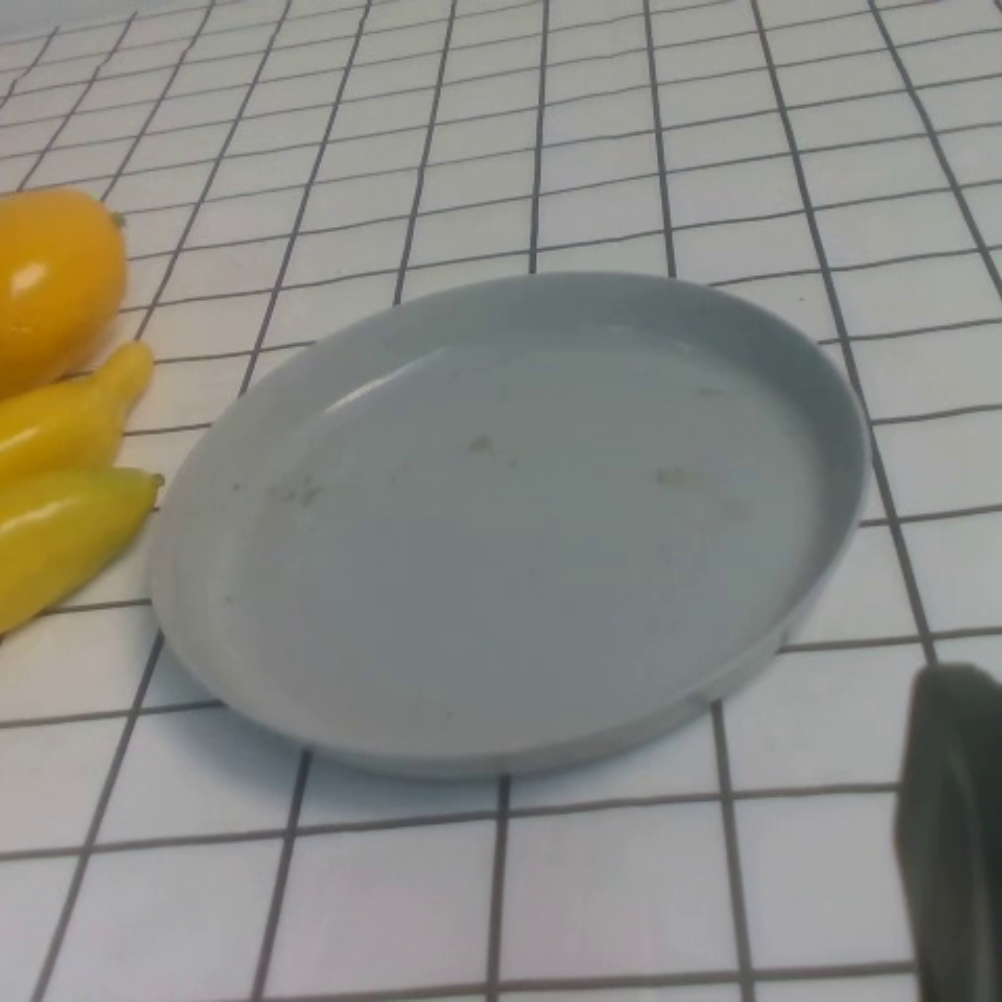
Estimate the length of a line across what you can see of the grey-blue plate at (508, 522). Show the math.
Actual size ≈ 19.1 cm
Opposite edges: (155, 609), (868, 443)
Apparent size = sqrt((868 - 155)^2 + (609 - 443)^2) = 732 px
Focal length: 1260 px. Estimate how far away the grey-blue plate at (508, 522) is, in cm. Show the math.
Depth = focal length * actual size / apparent size = 1260 * 19.1 / 732 = 32.9 cm
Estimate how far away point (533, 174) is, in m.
0.508
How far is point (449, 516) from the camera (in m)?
0.362
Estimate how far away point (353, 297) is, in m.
0.464
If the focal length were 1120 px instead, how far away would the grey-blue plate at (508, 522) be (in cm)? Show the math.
Depth = focal length * actual size / apparent size = 1120 * 19.1 / 732 = 29.2 cm
